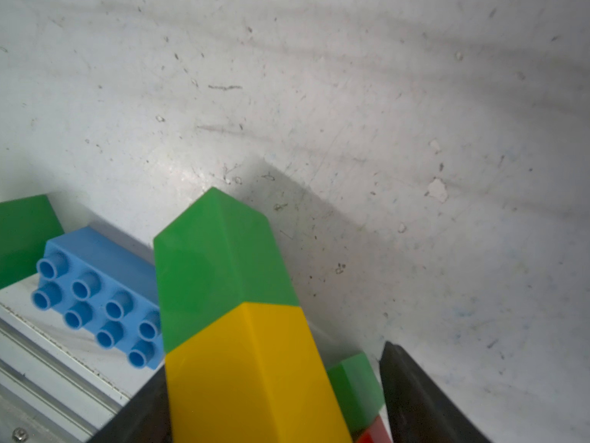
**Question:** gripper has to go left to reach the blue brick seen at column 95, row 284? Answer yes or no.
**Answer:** Yes

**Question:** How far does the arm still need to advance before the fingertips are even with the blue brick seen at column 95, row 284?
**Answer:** Approximately 20 millimeters

